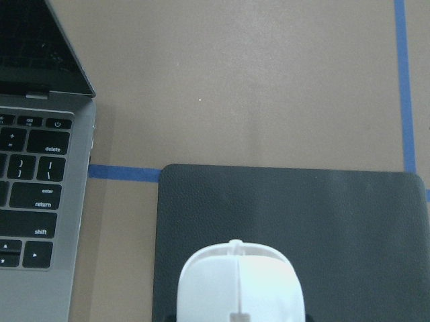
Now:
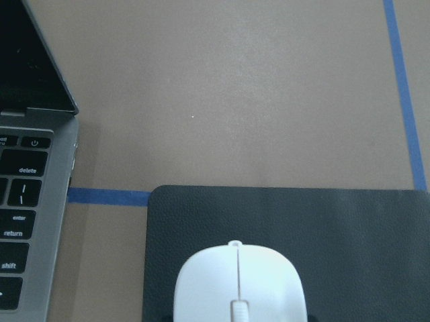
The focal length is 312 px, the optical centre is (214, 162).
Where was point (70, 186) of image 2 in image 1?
[91, 164]
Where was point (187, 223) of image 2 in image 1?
[193, 198]
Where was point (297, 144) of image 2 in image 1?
[297, 127]
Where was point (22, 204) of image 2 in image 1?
[49, 179]
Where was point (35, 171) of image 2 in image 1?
[59, 150]
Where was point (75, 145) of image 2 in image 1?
[93, 127]
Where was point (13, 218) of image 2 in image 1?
[42, 191]
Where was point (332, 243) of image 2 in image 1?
[323, 218]
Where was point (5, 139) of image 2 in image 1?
[31, 120]
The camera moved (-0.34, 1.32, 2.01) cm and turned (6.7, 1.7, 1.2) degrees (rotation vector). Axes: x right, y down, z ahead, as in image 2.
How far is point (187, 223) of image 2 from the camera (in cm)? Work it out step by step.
Match in image 1: (193, 198)
Lens distortion: small
Without the rotation = (193, 198) rotated by (-6.7, -1.7, -1.2) degrees = (184, 236)
Shift in y = 236 - 223 = 13 px
Pixels from centre = 236 - 162 = 74 px
Depth = (focal length * move down - pixels from centre * move ahead) / shift = (312 * 1.32 - 74 * 2.01) / 13 = (411.84 - 148.74) / 13 = 263.1 / 13 = 20.2 cm
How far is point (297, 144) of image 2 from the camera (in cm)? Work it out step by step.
Match in image 1: (297, 127)
Lens distortion: small
Without the rotation = (297, 127) rotated by (-6.7, -1.7, -1.2) degrees = (286, 162)
Shift in y = 162 - 144 = 18 px
Pixels from centre = 162 - 162 = 0 px
Depth = (focal length * move down - pixels from centre * move ahead) / shift = (312 * 1.32 - 0 * 2.01) / 18 = (411.84 - 0) / 18 = 411.84 / 18 = 22.9 cm
